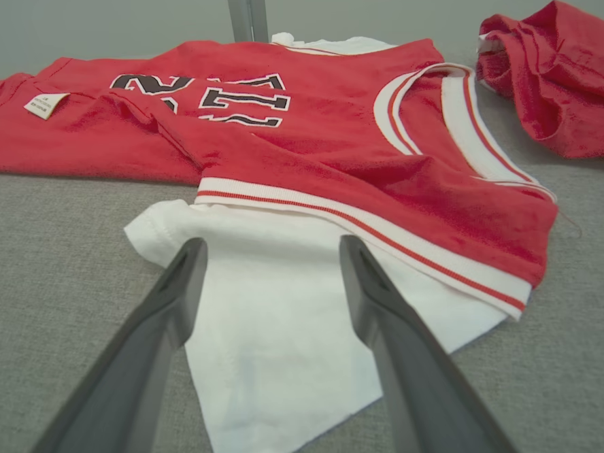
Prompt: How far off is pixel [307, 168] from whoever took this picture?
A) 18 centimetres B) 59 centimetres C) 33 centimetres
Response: A

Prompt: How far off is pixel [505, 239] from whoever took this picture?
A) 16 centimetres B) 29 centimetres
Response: A

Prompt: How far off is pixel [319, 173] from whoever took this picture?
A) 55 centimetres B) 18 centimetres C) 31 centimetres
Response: B

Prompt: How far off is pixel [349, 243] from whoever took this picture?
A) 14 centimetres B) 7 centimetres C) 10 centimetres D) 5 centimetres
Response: C

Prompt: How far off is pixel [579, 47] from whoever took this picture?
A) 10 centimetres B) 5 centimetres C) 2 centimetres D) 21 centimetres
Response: D

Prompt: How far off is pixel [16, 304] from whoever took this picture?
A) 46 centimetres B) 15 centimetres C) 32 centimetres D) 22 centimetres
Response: B

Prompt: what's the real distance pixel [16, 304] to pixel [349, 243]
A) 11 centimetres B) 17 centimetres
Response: B

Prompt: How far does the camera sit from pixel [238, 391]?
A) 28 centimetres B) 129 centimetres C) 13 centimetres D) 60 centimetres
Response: C

